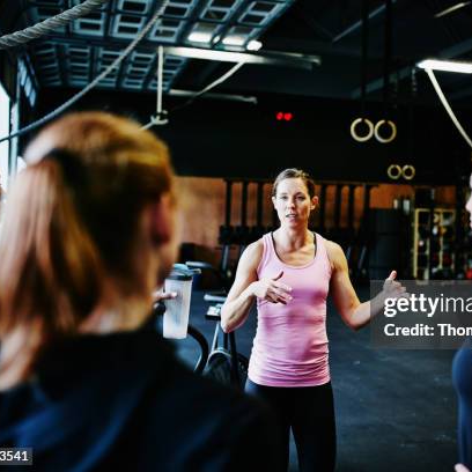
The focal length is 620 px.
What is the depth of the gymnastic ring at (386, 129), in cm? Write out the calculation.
Opposite edges: (385, 119), (385, 143)
Physical span ≈ 20.9 cm
Span in pixels = 143 - 119 = 24 px
Distance = focal length · physical span / span in pixels = 620 · 20.9 / 24 = 539.9 cm
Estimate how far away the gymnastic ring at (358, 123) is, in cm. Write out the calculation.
Opposite edges: (361, 117), (361, 142)
Physical span ≈ 21.9 cm
Span in pixels = 142 - 117 = 25 px
Distance = focal length · physical span / span in pixels = 620 · 21.9 / 25 = 543.1 cm
